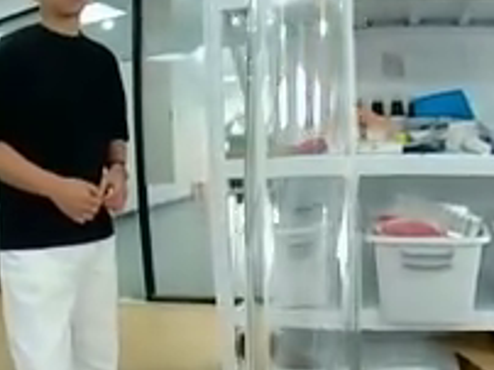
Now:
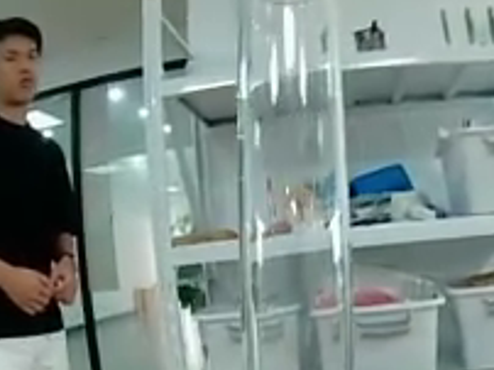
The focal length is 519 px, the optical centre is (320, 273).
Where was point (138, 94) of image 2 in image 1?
out of view
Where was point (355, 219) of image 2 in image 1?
[410, 144]
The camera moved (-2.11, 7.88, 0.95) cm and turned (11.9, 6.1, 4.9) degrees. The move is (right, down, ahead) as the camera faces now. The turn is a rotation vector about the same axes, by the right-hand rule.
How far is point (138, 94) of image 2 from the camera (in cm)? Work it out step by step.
Match in image 1: out of view, so can't triangulate
Depth by eye ≈ 330.6 cm
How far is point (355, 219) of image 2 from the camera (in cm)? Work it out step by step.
Match in image 1: (410, 144)
Lens distortion: too large to triangulate
Depth by eye ≈ 147.8 cm
